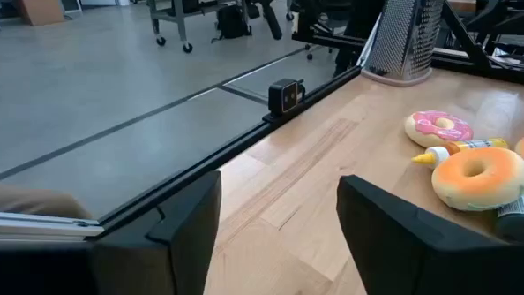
Is the bottle at (437, 154) lost if only the left half of the frame is kept?
A) yes B) no
A
To push the pink-frosted donut toward the gripper, which side of it should your hand go on, left or right, as seen from the camera?
A) right B) left
A
Which of the gripper's sides, right or left, faces away from the pink-frosted donut from the wrist camera's view?
A) left B) right
A
